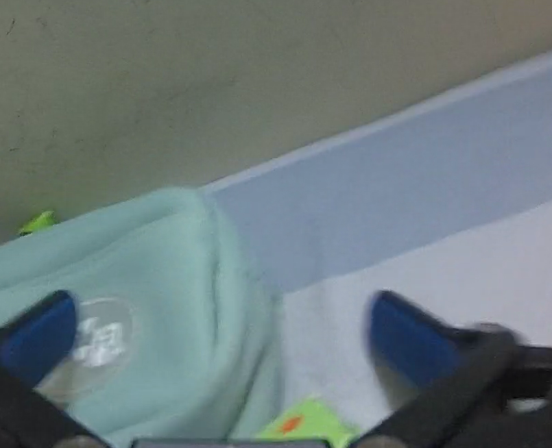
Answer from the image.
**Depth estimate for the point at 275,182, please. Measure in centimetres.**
Roughly 20.1cm from the viewpoint.

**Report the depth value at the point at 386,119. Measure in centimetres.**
Close to 20.0cm.

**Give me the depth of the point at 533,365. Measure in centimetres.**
About 8.1cm from the camera.

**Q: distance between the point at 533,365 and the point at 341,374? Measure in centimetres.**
I'd say 7.5cm.

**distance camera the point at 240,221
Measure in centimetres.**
Its depth is about 19.6cm.

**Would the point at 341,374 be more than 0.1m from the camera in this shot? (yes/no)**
Yes

